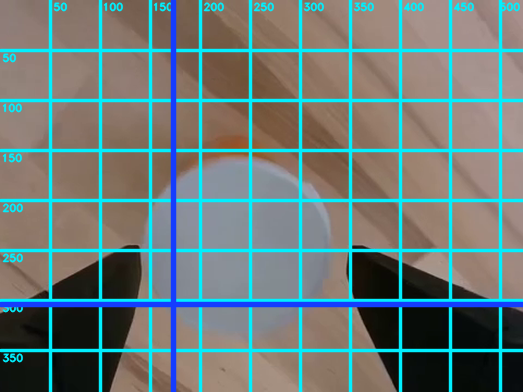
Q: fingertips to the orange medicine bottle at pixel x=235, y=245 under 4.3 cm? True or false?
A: True
